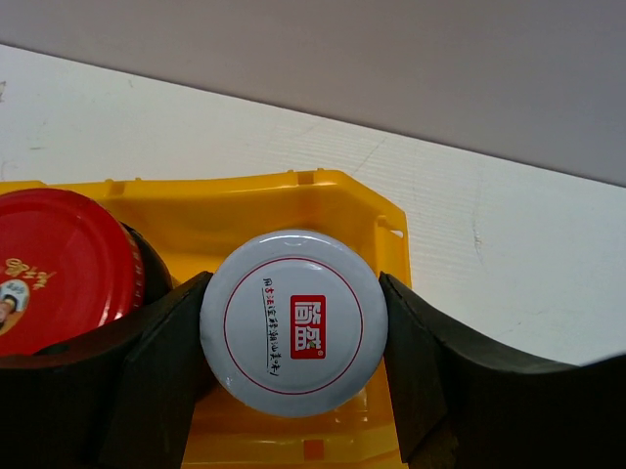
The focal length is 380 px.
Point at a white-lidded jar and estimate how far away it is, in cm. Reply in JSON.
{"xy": [294, 312], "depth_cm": 11.2}
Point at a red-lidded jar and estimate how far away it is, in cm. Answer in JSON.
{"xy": [70, 263], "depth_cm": 10.0}
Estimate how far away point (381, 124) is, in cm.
27.3
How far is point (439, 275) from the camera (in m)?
0.241
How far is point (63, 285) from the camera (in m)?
0.098
